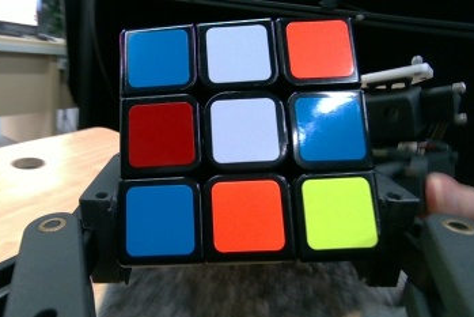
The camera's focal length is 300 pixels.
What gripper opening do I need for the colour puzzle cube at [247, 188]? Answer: Around 2.6 inches
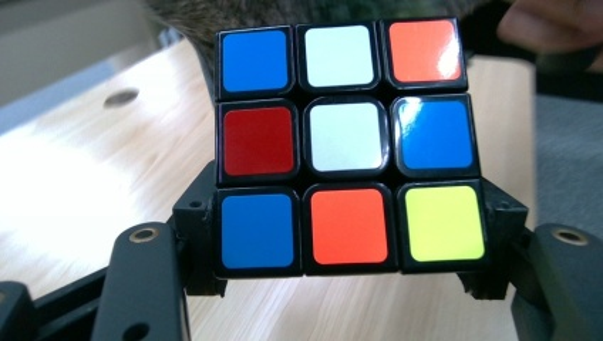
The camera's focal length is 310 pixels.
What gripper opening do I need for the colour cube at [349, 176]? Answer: Around 2.6 inches
